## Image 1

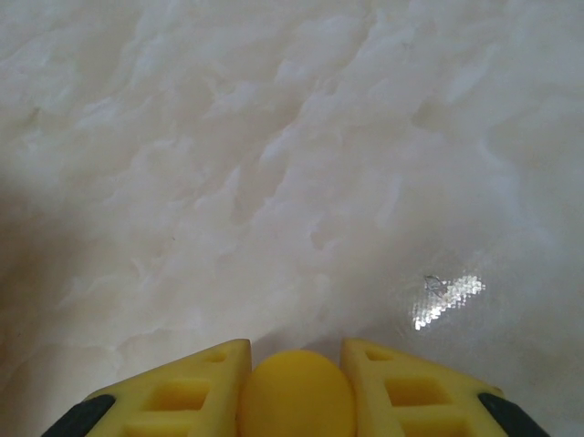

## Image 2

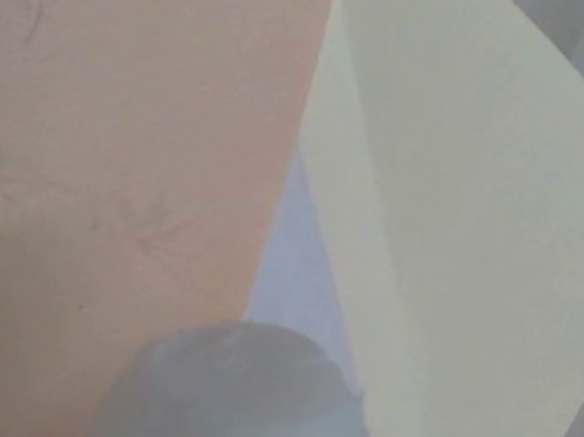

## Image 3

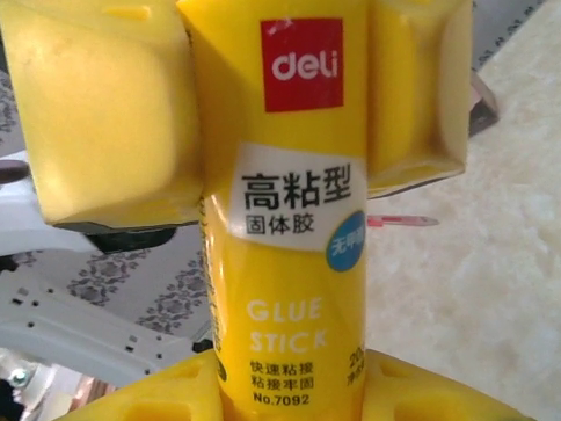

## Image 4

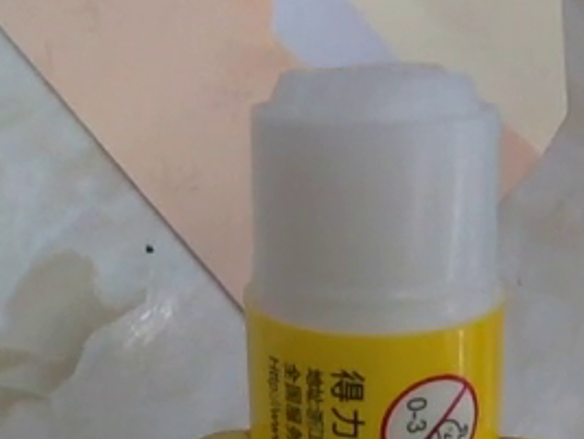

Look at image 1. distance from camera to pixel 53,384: 115 mm.
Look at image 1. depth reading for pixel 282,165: 127 mm.
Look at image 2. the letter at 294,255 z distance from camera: 155 mm.
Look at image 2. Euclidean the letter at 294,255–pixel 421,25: 62 mm.
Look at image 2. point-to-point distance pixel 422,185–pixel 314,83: 39 mm.
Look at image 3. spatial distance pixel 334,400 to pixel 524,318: 375 mm.
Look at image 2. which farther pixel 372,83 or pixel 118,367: Pixel 372,83.
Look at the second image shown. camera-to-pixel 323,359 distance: 67 mm.
